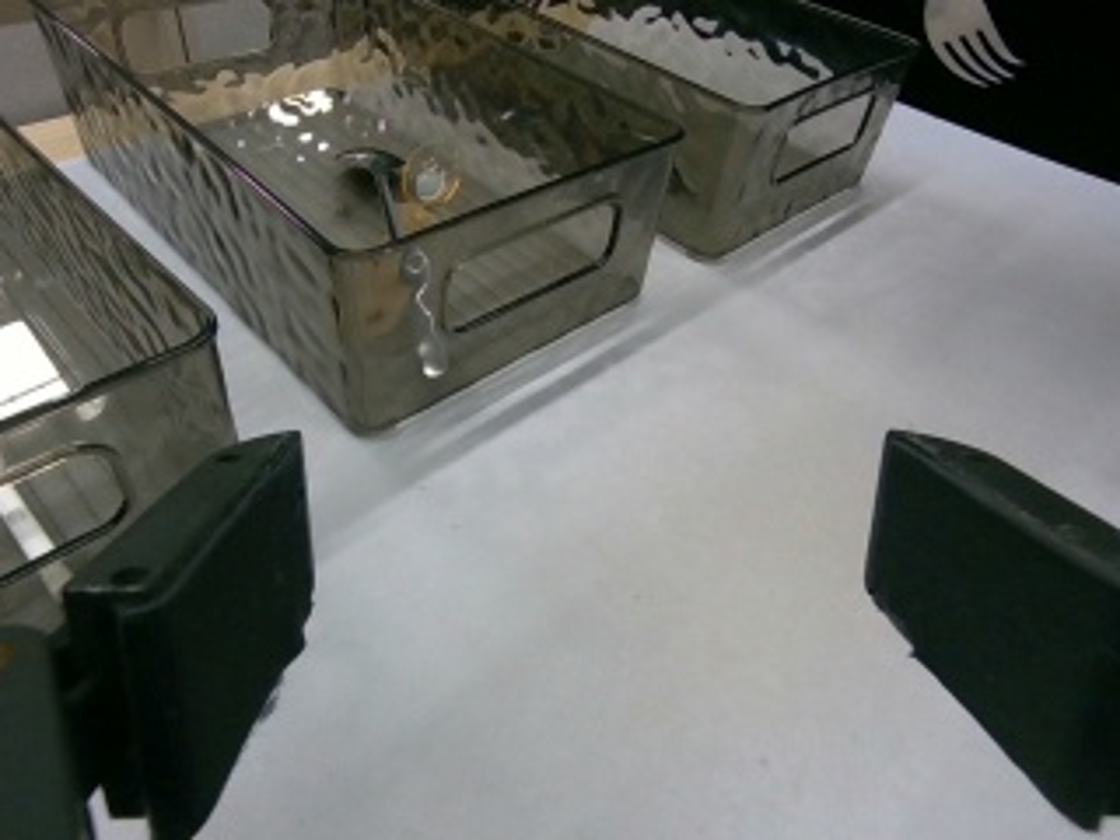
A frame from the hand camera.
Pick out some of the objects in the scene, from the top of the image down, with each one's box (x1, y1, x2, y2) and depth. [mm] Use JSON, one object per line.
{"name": "transparent gray plastic bin", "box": [35, 0, 679, 430], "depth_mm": 362}
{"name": "transparent gray plastic bin", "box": [444, 0, 917, 259], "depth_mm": 319}

